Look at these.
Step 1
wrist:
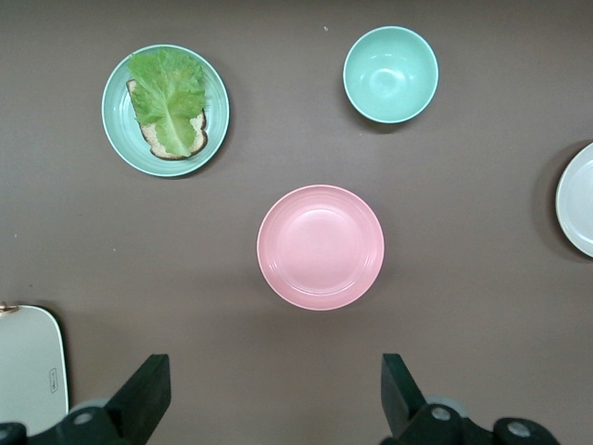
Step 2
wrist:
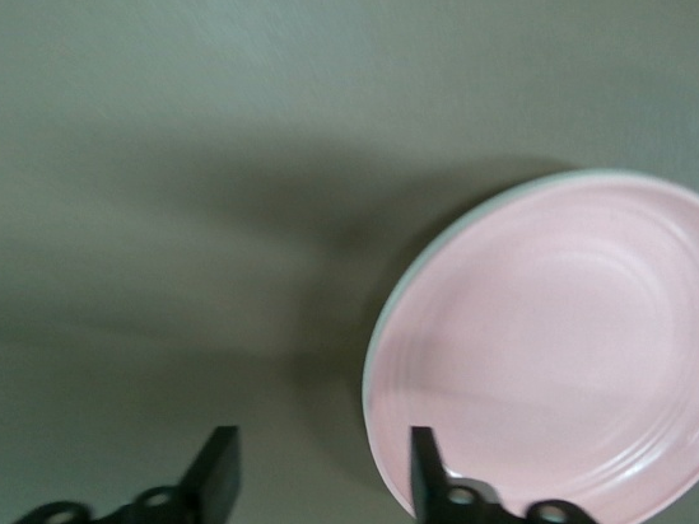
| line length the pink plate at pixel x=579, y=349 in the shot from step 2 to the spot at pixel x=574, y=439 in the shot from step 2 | 5.5 centimetres |
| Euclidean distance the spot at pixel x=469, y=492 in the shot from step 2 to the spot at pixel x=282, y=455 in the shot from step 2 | 16.8 centimetres |
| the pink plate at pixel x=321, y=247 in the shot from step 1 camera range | 58.4 centimetres |
